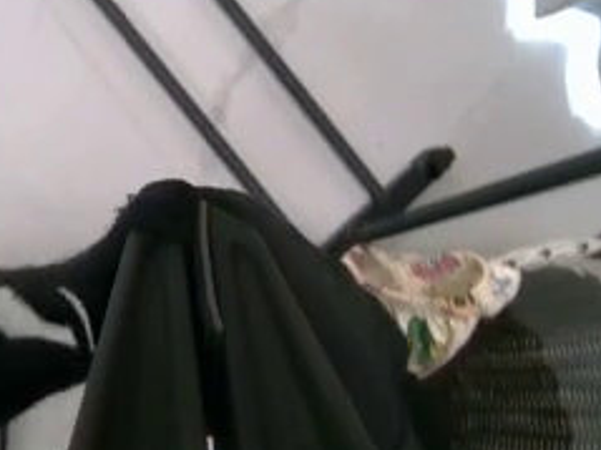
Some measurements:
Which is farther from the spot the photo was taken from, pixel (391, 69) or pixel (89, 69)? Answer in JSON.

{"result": "pixel (391, 69)"}

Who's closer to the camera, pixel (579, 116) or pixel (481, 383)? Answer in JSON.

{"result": "pixel (481, 383)"}

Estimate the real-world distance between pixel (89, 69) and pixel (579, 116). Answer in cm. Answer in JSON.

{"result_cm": 75.3}

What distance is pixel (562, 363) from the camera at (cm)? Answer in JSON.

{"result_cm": 104.4}

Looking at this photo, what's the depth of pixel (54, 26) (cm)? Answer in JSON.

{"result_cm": 99.0}

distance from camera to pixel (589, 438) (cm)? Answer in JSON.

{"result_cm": 104.6}

